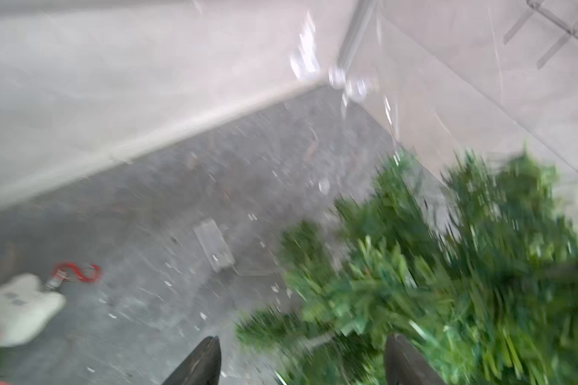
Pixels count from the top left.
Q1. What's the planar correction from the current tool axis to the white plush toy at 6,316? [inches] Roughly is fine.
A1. To line the gripper up with the white plush toy at 6,316 in its own frame, it should move 13 in left and 5 in down.

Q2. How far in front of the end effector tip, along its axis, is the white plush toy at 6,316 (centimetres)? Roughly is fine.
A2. About 14 cm along the axis.

